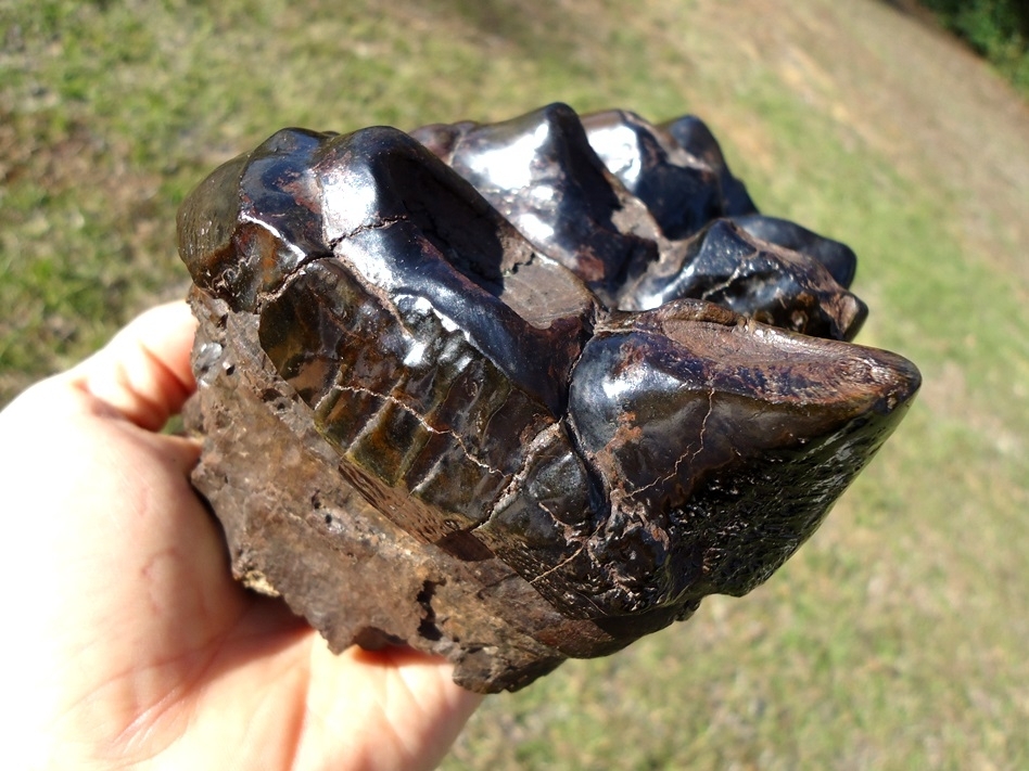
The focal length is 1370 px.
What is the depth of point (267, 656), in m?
0.26
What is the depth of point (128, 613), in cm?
23.4
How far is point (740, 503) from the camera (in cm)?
20.7
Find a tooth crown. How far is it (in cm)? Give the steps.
Location: (543, 359)
Edges: (185, 240), (863, 462)
Apparent size = √((863 - 185)² + (462 - 240)²) = 713 px
Physical size ≈ 10.8 cm
Distance from the camera = focal length · physical size / apparent size = 1370 · 10.8 / 713 = 20.8 cm
